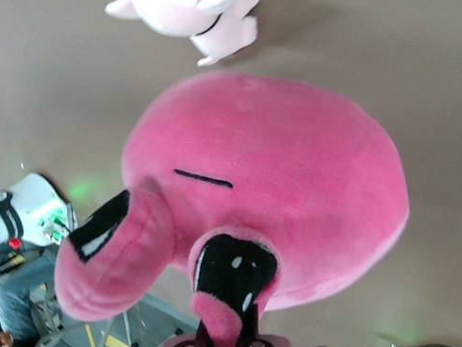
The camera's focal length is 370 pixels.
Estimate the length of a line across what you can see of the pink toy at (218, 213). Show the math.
Physical size ≈ 14.6 cm
Edge pixels: (123, 153), (340, 289)
Size in the image = sqrt((340 - 123)^2 + (289 - 153)^2) = 256 px
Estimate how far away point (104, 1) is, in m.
0.643
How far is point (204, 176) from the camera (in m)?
0.193
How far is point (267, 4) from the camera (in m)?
0.511
